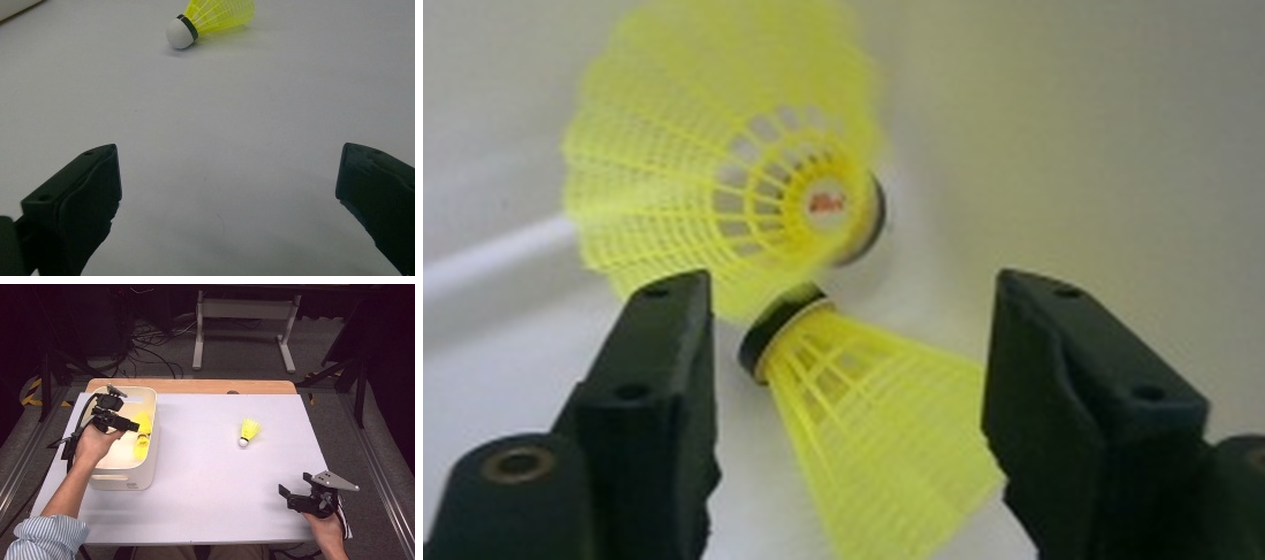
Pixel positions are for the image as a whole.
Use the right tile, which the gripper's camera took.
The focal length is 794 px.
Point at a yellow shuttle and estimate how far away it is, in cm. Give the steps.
Position in the image: (873, 438)
Edges: (848, 318), (939, 542)
Size in pixels = sqrt((939 - 848)^2 + (542 - 318)^2) = 242 px
Physical size ≈ 5.3 cm
Distance from the camera = focal length * physical size / size in pixels = 794 * 5.3 / 242 = 17.4 cm
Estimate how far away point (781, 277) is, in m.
0.18
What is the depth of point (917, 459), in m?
0.17
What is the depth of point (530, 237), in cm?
20.2
